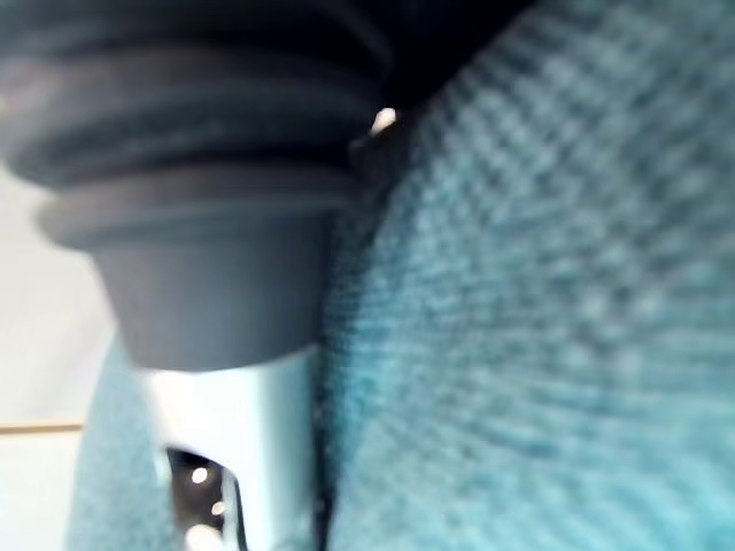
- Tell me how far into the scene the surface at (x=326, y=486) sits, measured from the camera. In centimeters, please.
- 8.3 cm
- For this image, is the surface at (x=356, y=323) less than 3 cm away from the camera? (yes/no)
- no
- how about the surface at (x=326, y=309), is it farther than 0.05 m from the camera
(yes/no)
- yes
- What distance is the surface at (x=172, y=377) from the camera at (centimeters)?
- 7.4 cm
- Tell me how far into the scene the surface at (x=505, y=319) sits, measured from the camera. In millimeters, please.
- 61 mm
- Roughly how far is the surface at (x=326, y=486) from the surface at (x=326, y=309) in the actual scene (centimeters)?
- 4.2 cm
